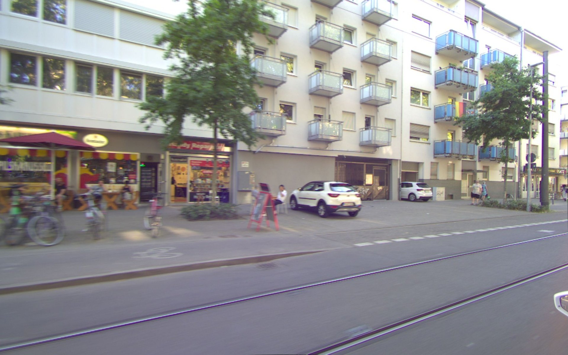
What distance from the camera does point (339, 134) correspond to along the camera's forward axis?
17636mm

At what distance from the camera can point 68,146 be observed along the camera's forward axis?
13.0 m

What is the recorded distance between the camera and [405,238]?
7.76 metres

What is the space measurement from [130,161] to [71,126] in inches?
172

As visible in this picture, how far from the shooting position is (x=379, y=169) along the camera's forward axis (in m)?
23.5

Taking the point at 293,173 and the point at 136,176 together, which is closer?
the point at 136,176

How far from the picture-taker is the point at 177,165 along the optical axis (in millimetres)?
22084

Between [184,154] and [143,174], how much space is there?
287cm

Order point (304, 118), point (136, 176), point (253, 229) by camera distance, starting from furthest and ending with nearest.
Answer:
point (304, 118) > point (136, 176) > point (253, 229)

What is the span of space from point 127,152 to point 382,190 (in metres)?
16.9

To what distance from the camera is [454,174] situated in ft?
84.2

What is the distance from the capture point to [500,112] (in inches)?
710

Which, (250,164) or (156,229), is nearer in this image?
(156,229)

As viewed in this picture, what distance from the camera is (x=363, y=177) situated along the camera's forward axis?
20.8 meters

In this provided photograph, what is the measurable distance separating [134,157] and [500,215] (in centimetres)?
1834

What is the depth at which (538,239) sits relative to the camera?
803 cm

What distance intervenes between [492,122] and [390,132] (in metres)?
6.20

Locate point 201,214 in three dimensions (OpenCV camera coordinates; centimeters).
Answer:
(-308, 121, 1055)

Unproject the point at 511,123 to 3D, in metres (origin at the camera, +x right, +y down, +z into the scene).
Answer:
(14.15, -3.40, 18.28)

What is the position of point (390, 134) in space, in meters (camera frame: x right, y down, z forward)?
(7.65, -3.22, 21.41)

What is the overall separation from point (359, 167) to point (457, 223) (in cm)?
1448

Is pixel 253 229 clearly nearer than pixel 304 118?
Yes

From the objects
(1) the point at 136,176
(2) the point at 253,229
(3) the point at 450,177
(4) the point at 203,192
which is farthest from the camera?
(3) the point at 450,177
